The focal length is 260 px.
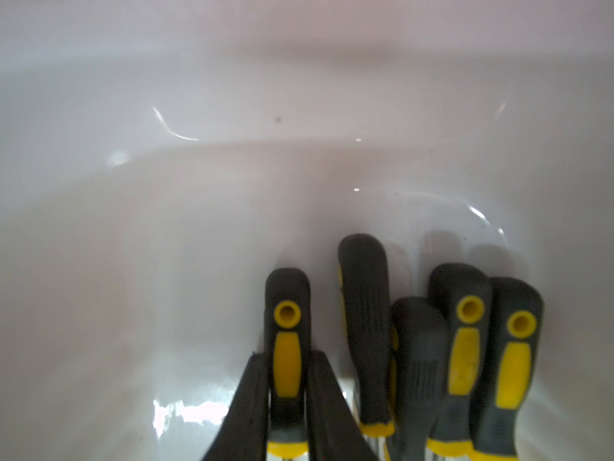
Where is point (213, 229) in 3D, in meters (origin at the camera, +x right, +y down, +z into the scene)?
(-0.033, -0.001, 0.088)

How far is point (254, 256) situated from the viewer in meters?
0.092

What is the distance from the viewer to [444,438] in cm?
9.3

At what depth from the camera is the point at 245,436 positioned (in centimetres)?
6.4

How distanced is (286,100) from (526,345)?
4.23 inches

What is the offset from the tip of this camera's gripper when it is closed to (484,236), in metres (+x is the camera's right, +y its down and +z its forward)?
(0.072, -0.047, 0.004)

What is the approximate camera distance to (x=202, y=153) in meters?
0.084

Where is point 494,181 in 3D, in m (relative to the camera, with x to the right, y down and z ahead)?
(0.065, -0.016, 0.096)

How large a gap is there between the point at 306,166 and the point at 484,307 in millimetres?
72

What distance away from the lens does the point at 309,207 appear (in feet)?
0.300

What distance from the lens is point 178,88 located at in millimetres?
79

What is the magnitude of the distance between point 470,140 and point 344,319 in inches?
2.86

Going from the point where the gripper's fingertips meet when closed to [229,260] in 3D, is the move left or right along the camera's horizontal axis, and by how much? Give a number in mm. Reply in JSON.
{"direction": "left", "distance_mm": 20}

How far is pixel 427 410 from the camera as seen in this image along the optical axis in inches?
3.45

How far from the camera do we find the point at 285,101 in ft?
0.278

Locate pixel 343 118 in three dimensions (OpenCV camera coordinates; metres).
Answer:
(0.012, -0.035, 0.088)

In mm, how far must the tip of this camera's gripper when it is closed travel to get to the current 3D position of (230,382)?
22

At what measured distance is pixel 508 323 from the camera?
0.294 ft

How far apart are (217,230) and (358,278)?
0.050 metres

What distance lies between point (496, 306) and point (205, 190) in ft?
0.338

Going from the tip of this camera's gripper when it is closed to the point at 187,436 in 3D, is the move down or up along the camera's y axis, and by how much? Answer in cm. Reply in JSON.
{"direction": "down", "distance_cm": 2.6}

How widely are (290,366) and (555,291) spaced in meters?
0.102
